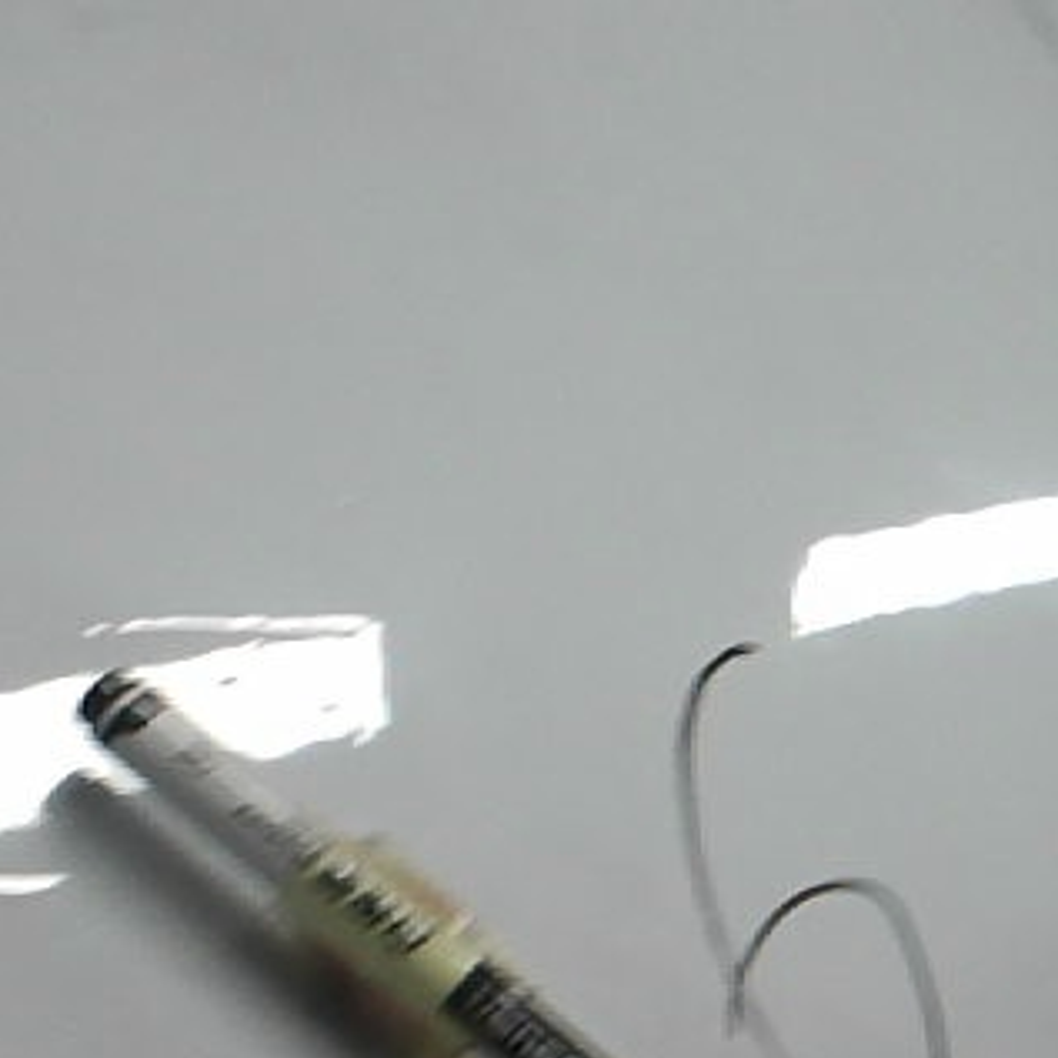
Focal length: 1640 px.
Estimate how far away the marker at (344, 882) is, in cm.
27.6
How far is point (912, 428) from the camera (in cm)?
46.8
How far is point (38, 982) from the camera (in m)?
0.27
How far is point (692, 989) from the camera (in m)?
0.33
